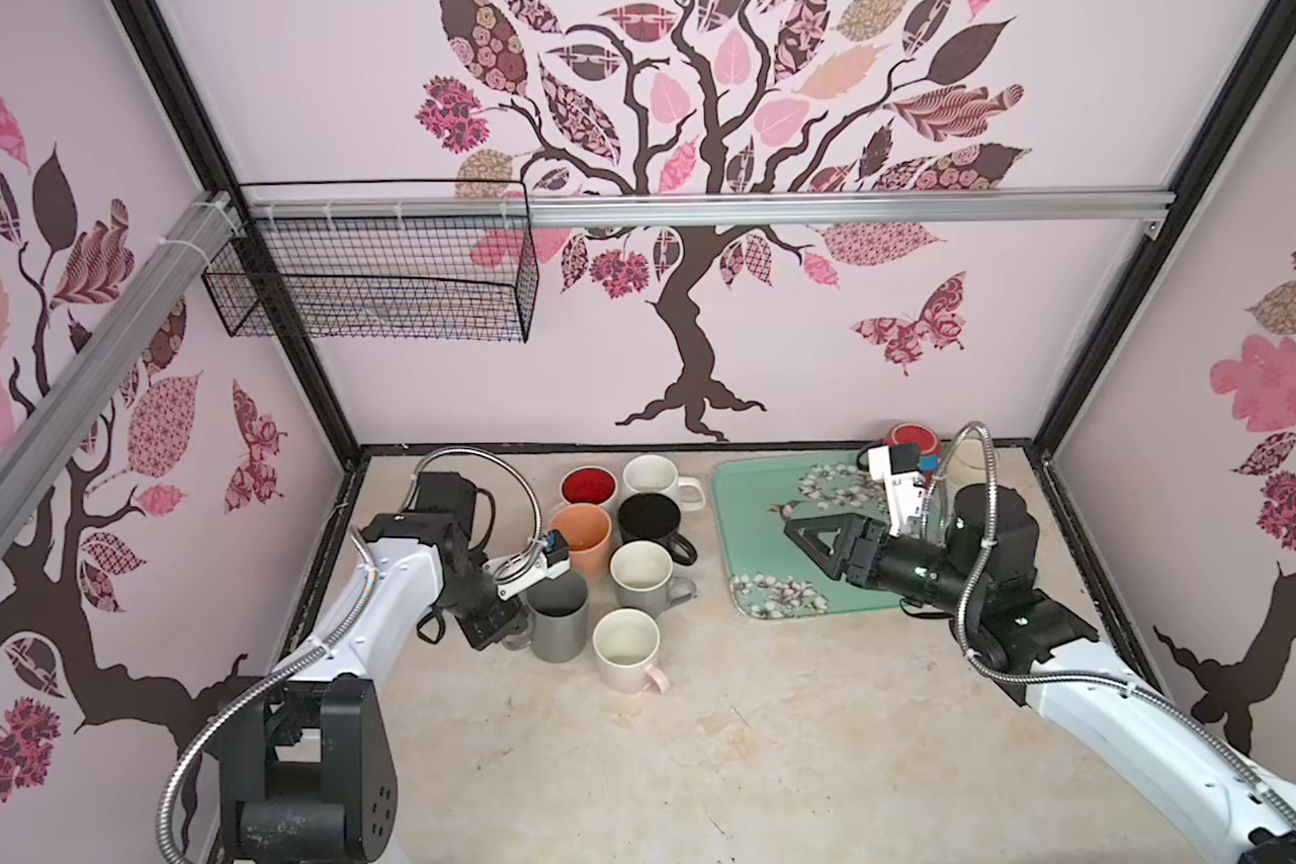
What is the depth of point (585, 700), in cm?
95.2
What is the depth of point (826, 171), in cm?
93.5
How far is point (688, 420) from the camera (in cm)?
124.5
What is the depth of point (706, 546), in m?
1.100
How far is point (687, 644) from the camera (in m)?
1.009
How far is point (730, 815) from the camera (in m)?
0.857
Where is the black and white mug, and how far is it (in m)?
(642, 517), 1.016 m
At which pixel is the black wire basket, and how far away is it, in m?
(457, 258), 0.961 m
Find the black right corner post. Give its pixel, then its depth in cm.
(1281, 26), 77.9 cm
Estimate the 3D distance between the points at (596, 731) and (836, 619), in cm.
36.1
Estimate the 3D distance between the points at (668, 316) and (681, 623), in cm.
45.6
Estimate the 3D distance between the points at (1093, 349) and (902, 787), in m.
0.718
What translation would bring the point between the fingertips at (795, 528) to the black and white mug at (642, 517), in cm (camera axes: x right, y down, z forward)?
-16.8, -1.1, 25.0
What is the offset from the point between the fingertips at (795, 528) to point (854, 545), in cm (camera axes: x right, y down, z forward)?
4.0, 1.5, -8.3
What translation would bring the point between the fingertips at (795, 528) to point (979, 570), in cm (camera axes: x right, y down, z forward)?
12.4, 3.1, -16.2
